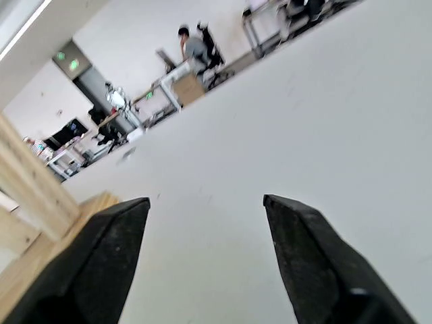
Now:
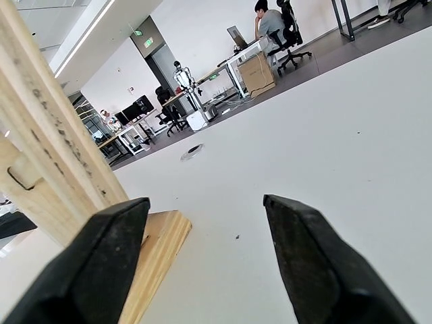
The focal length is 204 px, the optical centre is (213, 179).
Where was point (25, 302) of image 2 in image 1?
on the gripper
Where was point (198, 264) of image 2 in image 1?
hidden
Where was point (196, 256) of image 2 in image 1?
hidden
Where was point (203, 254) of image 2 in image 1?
hidden
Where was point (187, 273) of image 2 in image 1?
hidden
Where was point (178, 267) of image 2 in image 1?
hidden
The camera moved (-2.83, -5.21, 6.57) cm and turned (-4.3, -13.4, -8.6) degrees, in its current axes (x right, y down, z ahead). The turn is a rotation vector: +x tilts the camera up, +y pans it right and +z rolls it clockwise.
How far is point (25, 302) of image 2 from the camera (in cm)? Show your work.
Match in image 1: it moves with the camera, so can't triangulate
Depth by eye ≈ 4.8 cm
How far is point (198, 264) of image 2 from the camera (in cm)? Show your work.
Match in image 1: hidden, so can't triangulate
Depth by eye ≈ 18.3 cm
